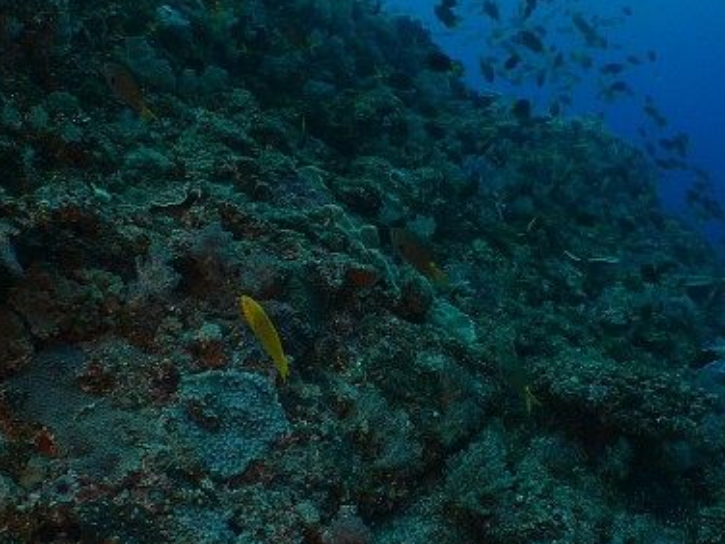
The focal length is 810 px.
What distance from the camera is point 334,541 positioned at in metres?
4.04

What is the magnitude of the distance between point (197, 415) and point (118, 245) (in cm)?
106

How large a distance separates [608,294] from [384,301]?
4.66 m

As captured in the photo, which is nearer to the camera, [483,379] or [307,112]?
[483,379]

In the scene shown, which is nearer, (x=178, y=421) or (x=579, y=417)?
(x=178, y=421)

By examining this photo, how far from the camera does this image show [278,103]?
820 cm

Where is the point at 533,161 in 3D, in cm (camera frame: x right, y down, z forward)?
(252, -163, 1170)

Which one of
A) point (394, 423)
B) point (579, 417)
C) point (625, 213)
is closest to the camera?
point (394, 423)

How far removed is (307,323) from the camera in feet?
15.7

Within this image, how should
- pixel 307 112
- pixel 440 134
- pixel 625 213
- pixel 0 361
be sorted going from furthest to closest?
pixel 625 213
pixel 440 134
pixel 307 112
pixel 0 361

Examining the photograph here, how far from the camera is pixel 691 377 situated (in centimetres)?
826

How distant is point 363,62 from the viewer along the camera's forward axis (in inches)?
424

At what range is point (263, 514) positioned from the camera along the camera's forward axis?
3.94 m

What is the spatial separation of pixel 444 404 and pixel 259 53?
16.3ft

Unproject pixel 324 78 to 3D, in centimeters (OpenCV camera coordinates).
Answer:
(-42, -225, 933)

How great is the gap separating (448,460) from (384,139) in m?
4.79

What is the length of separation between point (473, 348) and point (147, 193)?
2353mm

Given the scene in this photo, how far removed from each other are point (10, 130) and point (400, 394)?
2814mm

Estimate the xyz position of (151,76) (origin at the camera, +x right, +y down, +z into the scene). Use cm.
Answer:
(-166, -156, 650)

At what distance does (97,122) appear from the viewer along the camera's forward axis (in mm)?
5657

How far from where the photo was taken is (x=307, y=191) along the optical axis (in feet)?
19.0

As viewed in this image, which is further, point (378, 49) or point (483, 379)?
point (378, 49)

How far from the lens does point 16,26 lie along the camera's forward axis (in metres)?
5.62
